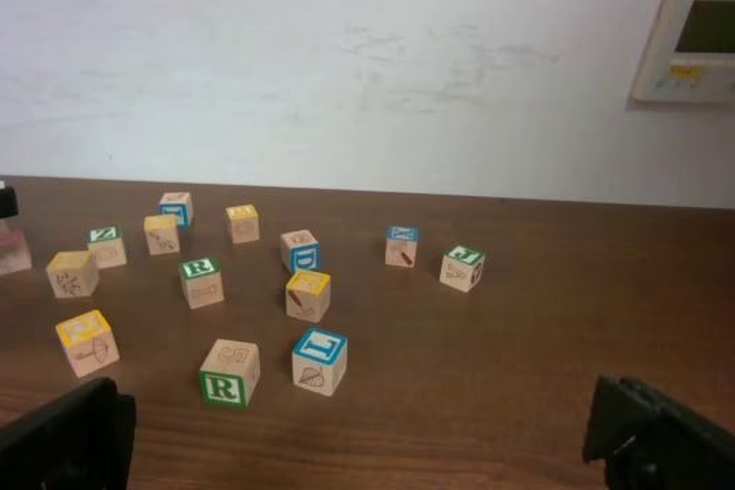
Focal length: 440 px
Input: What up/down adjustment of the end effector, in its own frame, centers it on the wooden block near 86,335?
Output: 0.117 m down.
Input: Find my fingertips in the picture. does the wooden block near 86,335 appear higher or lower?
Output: Higher.
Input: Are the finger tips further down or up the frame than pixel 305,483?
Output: Up.
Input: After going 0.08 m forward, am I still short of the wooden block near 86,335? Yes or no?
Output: Yes.
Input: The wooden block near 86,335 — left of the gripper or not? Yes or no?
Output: Yes.
